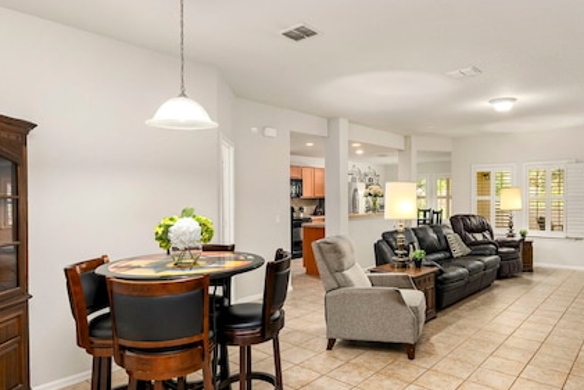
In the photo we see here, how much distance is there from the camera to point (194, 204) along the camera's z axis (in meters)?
4.01

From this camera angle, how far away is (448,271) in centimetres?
487

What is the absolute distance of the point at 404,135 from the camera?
27.1ft

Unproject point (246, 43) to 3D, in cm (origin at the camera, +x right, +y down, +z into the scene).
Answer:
(-36, -126, 354)

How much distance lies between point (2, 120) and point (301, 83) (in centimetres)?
284

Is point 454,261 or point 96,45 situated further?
point 454,261

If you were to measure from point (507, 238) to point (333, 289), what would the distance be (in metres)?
5.23

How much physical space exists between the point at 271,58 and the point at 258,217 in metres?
2.35

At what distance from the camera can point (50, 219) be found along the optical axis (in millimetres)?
3234

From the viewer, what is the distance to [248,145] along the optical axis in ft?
18.2

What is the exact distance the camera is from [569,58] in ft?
12.0

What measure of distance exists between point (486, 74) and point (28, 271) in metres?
4.40

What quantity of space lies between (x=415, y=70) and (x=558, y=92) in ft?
7.00

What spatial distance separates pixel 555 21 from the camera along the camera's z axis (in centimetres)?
287

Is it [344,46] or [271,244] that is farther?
[271,244]

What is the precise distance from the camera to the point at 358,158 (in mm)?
11141

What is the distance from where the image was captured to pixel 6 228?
289 centimetres

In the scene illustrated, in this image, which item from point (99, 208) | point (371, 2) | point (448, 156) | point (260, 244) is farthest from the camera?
point (448, 156)

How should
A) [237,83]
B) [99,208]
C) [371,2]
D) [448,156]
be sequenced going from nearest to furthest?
1. [371,2]
2. [99,208]
3. [237,83]
4. [448,156]

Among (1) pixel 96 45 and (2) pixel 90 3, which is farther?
(1) pixel 96 45

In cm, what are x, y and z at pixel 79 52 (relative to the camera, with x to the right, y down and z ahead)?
(-160, -109, 338)

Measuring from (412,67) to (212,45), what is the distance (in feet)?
6.27

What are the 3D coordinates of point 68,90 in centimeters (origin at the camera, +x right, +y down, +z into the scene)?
(-165, -78, 332)
